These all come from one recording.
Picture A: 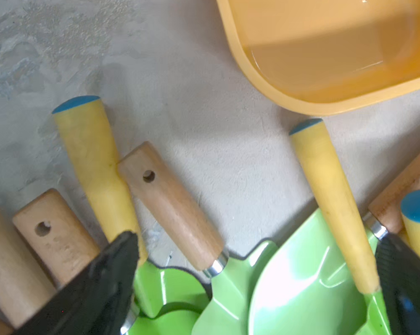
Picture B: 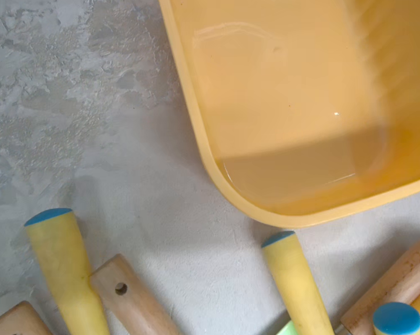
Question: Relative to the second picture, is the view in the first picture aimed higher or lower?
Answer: lower

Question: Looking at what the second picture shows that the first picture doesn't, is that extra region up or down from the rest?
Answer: up

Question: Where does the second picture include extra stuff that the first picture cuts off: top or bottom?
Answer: top

